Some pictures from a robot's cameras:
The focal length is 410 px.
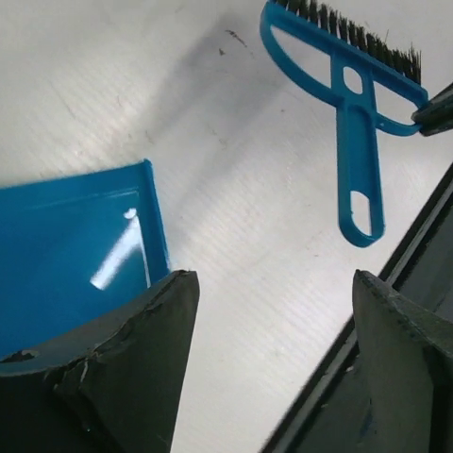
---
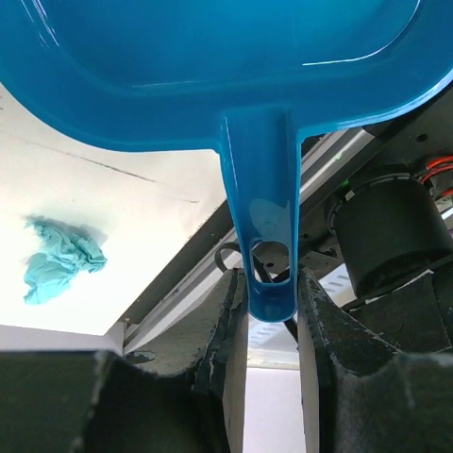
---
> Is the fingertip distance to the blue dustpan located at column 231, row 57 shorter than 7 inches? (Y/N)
Y
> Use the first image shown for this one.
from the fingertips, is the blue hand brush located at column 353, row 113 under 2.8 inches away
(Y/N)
N
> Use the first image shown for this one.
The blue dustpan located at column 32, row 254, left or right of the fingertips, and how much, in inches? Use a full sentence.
Laterally, the blue dustpan located at column 32, row 254 lies away from the gripper tips by 5.4 inches to the left.
